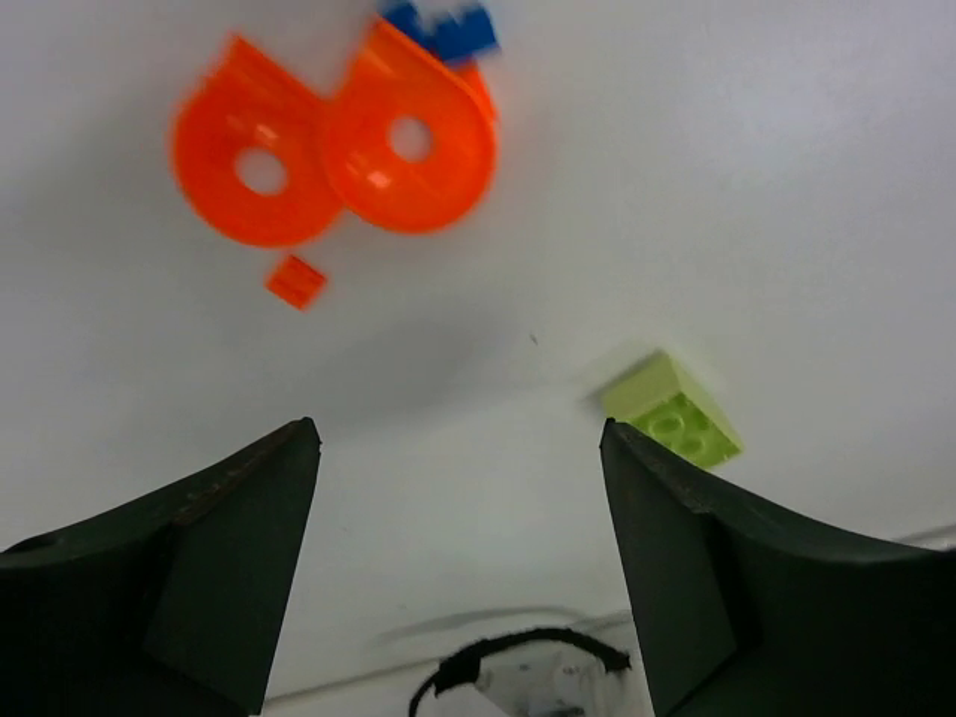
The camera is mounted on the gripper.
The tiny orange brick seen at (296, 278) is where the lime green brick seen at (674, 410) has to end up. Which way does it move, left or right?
left
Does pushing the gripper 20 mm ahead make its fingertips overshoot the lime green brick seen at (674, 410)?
nope
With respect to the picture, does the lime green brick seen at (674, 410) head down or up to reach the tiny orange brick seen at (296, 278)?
up
